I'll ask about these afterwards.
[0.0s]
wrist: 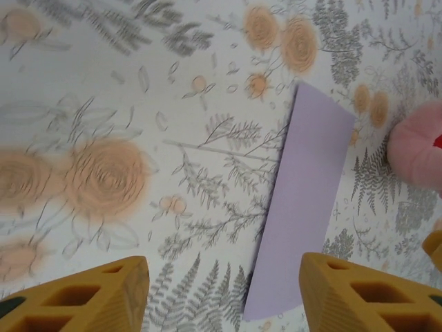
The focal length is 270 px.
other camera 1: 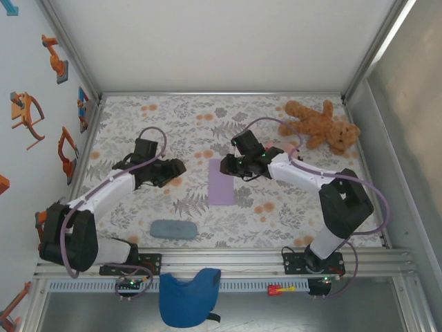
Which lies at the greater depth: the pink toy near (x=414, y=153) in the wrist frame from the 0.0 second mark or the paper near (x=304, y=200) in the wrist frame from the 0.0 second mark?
the pink toy
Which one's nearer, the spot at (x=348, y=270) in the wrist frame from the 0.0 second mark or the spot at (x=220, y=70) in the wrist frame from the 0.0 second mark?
the spot at (x=348, y=270) in the wrist frame from the 0.0 second mark
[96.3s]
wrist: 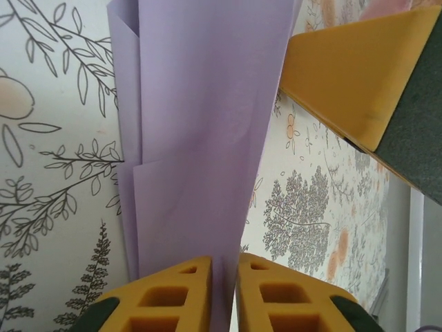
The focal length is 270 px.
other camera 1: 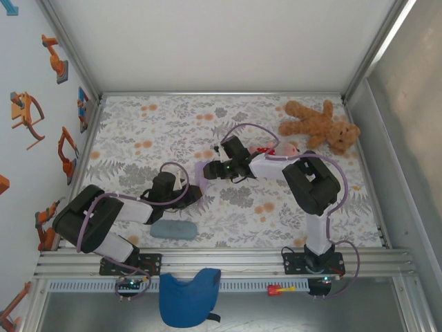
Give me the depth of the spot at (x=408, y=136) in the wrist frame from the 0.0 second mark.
0.295 m
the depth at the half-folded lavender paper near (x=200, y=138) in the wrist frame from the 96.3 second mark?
0.093 m
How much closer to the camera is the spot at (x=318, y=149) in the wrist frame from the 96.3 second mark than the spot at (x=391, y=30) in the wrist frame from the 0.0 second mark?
0.065 m
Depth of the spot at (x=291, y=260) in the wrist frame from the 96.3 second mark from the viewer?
0.189 m
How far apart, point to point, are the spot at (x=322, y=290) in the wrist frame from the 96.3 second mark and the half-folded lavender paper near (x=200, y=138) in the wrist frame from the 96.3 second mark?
0.058 m
